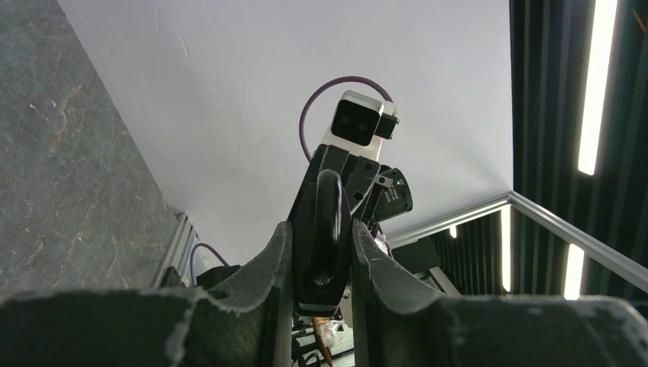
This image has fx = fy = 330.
Does the point at 595,57 appear closer to the camera than the point at 157,279 in this picture? -> no
Estimate how far from the lens the point at 318,69 is. -> ~76.3 centimeters
which is nearer, the point at 278,339 or the point at 250,154 -> the point at 278,339
Could you estimate how far the point at 541,121 is from the camera? -> ~234.7 centimeters
Between the point at 50,59 and the point at 318,69, how far is it? -> ~48.4 centimeters
Could you estimate how far the point at 50,59 is from the camera? -> ~50.8 centimeters
